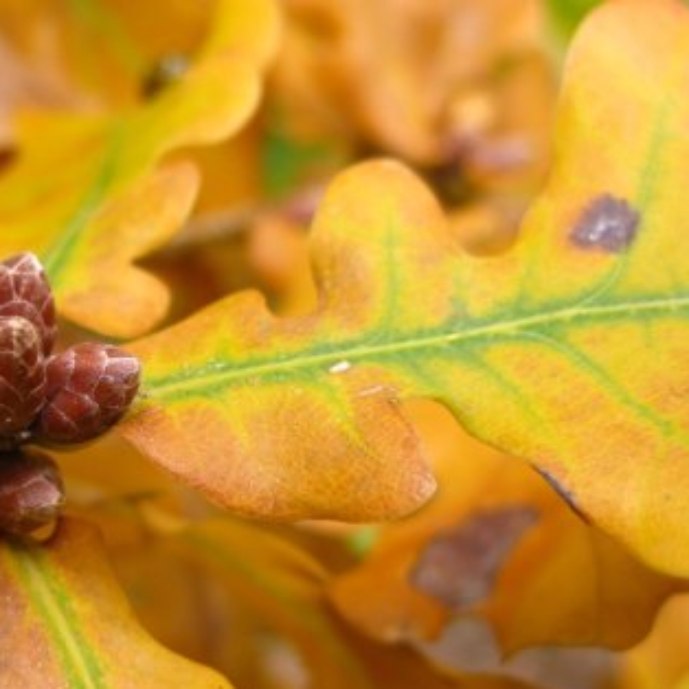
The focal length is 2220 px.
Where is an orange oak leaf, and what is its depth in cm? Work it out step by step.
Location: (497, 560)
Edge pixels: (378, 534), (685, 586)
Apparent span = sqrt((685 - 378)^2 + (586 - 534)^2) = 311 px
Actual span: about 1.8 cm
Depth = focal length * actual span / apparent span = 2220 * 1.8 / 311 = 12.8 cm
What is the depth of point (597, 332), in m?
0.111
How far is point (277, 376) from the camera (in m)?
0.111
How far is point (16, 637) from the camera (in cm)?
10.7
